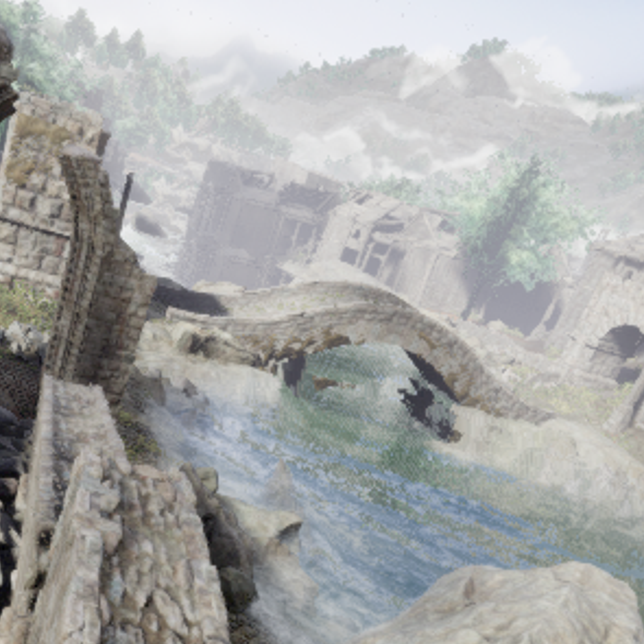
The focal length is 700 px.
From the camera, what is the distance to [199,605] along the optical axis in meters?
3.53

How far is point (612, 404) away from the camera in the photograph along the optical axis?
3903 centimetres

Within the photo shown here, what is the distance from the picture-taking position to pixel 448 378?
32796mm

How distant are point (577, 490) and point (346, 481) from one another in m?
11.2

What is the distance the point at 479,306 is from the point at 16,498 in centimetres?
6085

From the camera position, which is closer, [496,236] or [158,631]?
[158,631]

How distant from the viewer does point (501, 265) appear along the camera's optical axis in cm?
5872

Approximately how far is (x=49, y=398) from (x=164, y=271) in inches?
1767

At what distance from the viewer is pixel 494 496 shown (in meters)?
26.8

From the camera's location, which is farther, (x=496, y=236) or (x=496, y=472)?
(x=496, y=236)

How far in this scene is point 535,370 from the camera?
1753 inches

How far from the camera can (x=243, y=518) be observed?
14.5m

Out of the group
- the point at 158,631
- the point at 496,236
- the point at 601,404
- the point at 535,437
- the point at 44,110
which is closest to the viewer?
the point at 158,631

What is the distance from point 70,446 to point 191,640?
4916 millimetres

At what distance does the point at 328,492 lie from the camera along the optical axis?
21861mm

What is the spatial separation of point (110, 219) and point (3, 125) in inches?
1126

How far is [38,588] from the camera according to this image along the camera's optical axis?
15.6 ft

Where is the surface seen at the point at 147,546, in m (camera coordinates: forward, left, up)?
(4.01, 1.06, -1.38)

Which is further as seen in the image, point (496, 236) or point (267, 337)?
point (496, 236)

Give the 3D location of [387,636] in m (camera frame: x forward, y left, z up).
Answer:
(11.29, -1.09, -5.30)

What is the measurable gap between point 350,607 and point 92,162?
995 cm

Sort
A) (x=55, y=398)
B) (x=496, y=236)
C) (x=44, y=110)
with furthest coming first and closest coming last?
1. (x=496, y=236)
2. (x=44, y=110)
3. (x=55, y=398)

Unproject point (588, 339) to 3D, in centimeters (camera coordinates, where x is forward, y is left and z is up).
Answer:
(4143, -1454, -135)
